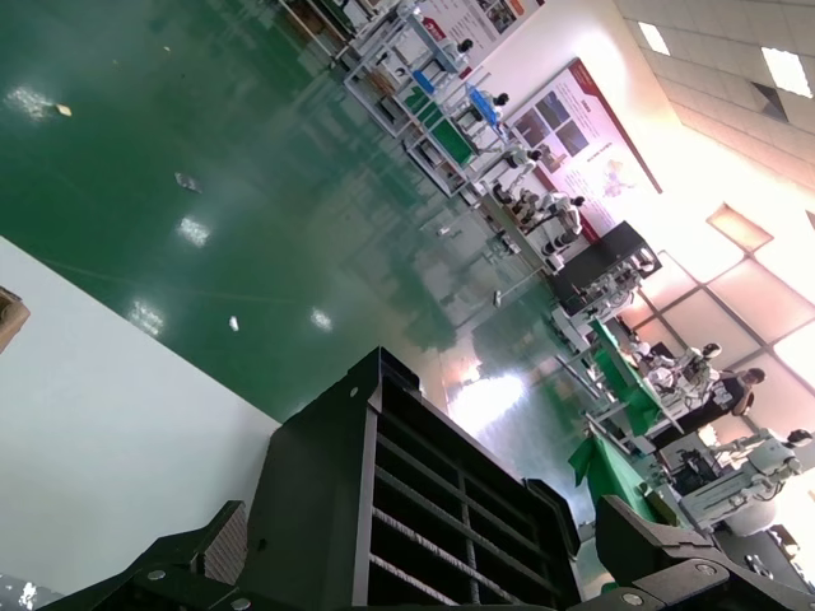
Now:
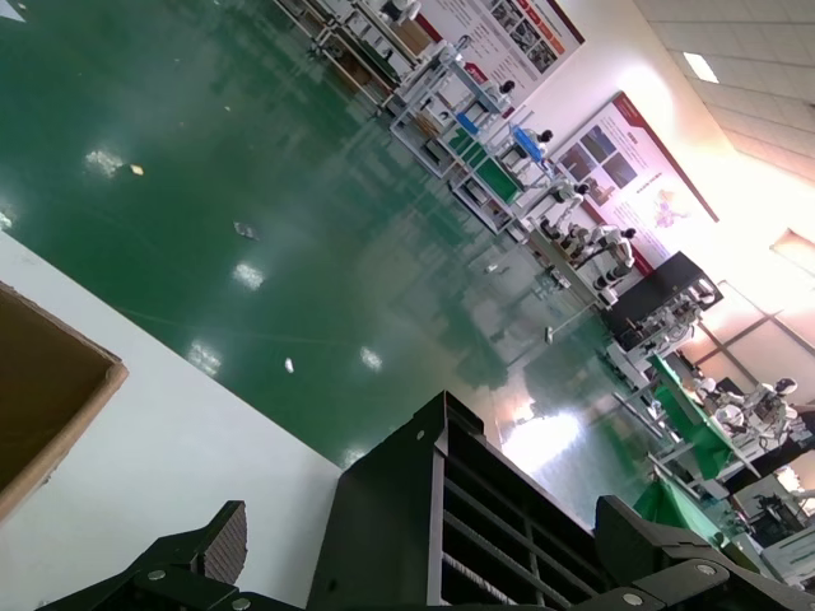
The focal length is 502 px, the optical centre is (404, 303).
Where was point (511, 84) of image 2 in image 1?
[469, 43]
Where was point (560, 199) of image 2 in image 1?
[514, 164]
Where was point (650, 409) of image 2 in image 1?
[589, 371]
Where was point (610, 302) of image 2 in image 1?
[557, 268]
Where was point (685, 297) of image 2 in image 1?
[627, 265]
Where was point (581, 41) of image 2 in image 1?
[540, 3]
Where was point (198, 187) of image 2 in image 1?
[134, 134]
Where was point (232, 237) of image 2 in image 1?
[173, 189]
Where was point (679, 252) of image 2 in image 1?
[624, 222]
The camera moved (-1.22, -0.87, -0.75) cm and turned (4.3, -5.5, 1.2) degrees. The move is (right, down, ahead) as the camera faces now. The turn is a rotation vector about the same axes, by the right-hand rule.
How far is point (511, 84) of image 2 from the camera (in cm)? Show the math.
Match in image 1: (469, 43)
Lens distortion: small
With the camera's turn undone = (469, 43) rotated by (-4.3, 5.5, -1.2) degrees = (511, 84)
Shift in x = 511 - 511 = 0 px, too small to triangulate
Depth by eye: about 697.8 cm
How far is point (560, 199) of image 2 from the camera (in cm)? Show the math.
Match in image 1: (514, 164)
Lens distortion: small
With the camera's turn undone = (514, 164) rotated by (-4.3, 5.5, -1.2) degrees = (561, 198)
Shift in x = 561 - 560 = 1 px, too small to triangulate
Depth by eye: about 718.5 cm
